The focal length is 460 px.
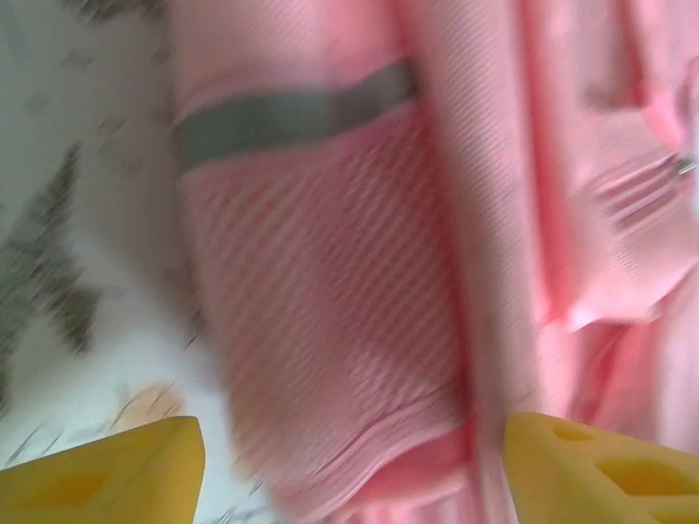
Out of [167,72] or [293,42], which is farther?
[167,72]

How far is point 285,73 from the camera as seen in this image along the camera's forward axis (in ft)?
0.262

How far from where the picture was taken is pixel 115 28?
112 millimetres

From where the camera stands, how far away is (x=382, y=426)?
9.4 centimetres

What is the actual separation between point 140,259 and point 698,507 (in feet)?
0.391

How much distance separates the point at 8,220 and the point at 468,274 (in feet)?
0.322

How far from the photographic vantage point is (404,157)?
0.090 metres

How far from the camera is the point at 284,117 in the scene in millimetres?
81

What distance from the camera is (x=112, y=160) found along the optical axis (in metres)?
0.112

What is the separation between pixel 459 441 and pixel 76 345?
9.2 cm

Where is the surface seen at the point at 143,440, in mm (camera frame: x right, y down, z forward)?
(-36, 31, 79)

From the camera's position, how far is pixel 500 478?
0.100m

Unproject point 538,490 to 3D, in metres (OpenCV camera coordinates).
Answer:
(0.033, 0.040, 0.079)

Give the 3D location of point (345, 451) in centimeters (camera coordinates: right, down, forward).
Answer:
(-0.1, 3.9, 9.2)

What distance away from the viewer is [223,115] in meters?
0.080

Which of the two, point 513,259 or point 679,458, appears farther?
point 513,259

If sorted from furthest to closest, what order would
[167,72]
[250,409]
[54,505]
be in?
[167,72]
[250,409]
[54,505]

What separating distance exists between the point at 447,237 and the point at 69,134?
0.292 ft

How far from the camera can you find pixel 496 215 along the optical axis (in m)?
0.090

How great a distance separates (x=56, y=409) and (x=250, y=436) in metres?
0.050

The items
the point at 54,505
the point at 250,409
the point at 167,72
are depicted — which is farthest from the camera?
the point at 167,72

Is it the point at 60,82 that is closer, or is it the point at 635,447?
the point at 635,447

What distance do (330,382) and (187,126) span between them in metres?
0.055
